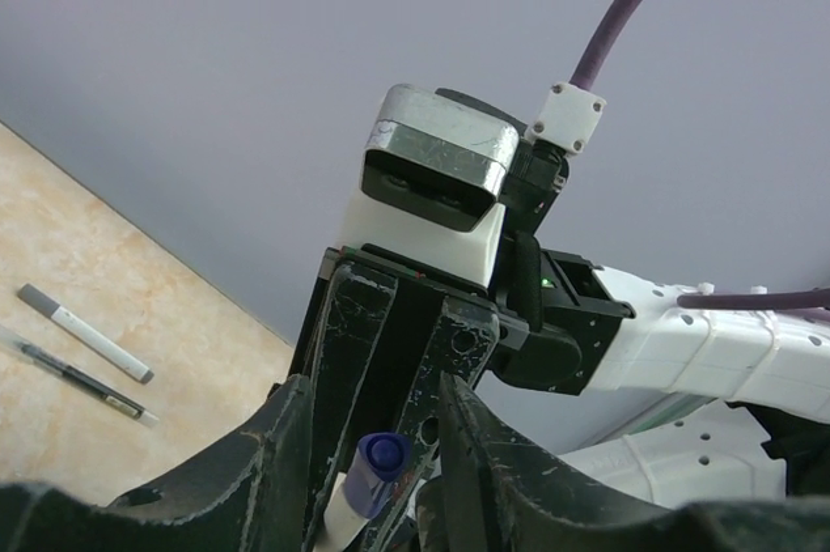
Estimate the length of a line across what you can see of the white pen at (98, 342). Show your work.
Actual size: about 12.2 cm
Opposite edges: (22, 289), (150, 379)
Size in the image = sqrt((150 - 22)^2 + (379 - 289)^2) = 156 px
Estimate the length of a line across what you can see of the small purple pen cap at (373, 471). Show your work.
Actual size: about 1.1 cm
Opposite edges: (352, 461), (394, 482)
Size in the image = sqrt((394 - 352)^2 + (482 - 461)^2) = 47 px
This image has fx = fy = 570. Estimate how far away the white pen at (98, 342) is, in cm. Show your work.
Distance = focal length * actual size / size in the image = 570 * 12.2 / 156 = 44.6 cm
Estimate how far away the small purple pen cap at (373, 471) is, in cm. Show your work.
Distance = focal length * actual size / size in the image = 570 * 1.1 / 47 = 13.3 cm
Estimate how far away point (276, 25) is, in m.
0.580
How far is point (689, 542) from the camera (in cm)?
3.5
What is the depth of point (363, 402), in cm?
20.7
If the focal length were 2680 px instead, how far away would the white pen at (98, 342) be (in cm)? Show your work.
Distance = focal length * actual size / size in the image = 2680 * 12.2 / 156 = 209.6 cm
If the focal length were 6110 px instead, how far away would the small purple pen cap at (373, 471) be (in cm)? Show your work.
Distance = focal length * actual size / size in the image = 6110 * 1.1 / 47 = 143.0 cm
